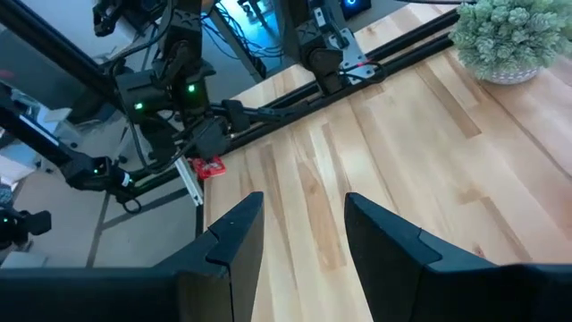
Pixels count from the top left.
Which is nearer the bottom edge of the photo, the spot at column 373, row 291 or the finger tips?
the spot at column 373, row 291
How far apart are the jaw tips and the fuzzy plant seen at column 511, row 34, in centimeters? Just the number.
44.9
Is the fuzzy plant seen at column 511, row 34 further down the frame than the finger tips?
no
